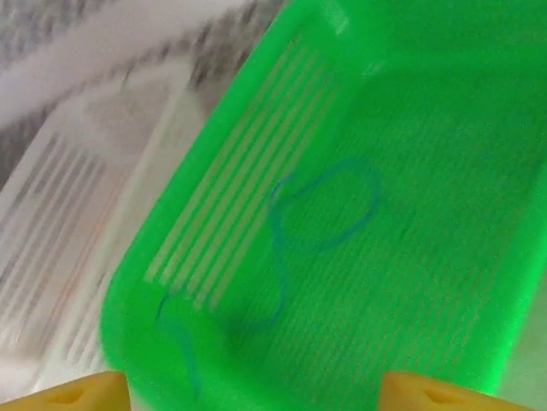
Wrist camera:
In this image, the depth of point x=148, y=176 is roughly 41 cm.
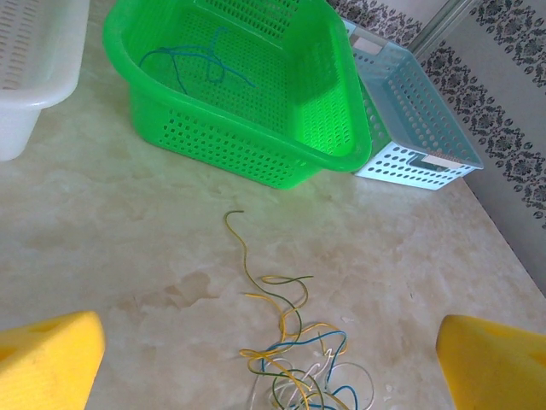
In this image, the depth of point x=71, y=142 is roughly 30 cm.
